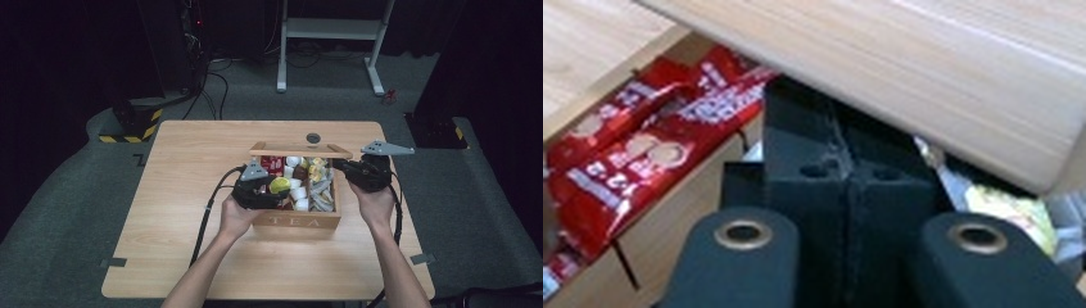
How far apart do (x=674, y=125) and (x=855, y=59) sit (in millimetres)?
220

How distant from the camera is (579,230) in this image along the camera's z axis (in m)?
0.252

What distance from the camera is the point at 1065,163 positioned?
7.1 centimetres

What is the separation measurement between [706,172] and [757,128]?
30mm

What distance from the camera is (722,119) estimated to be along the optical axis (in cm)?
29.1

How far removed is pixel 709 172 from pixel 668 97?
4.6 centimetres

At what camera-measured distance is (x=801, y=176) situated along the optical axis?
0.081 meters

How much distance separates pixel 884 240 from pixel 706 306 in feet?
0.085

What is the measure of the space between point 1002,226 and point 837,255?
19mm

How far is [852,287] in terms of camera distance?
8.2 centimetres

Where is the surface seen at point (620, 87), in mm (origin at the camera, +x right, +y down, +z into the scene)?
(-90, -31, 312)

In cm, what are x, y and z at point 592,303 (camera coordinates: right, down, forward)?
(-8.4, 5.6, 25.9)

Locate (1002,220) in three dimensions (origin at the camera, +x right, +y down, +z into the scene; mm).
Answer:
(20, 7, 79)

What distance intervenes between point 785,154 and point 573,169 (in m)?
0.211

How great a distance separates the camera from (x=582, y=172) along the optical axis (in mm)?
273

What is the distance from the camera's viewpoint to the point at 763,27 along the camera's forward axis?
0.088m

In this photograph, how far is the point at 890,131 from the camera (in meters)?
0.093

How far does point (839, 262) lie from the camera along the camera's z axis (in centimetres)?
8.3
